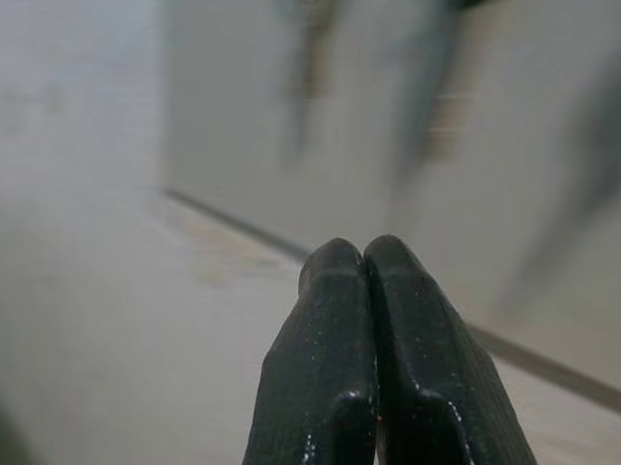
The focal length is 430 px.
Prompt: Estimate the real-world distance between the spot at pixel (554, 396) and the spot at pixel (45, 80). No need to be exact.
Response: Roughly 39 cm

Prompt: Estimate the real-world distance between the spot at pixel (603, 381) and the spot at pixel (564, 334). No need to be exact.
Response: Roughly 2 cm

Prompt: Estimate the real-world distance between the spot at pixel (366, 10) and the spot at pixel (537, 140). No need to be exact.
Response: Roughly 7 cm

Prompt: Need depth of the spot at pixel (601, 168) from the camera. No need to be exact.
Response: Roughly 12 cm

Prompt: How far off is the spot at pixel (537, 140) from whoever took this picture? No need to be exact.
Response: Roughly 13 cm

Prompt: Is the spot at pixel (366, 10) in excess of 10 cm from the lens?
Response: Yes

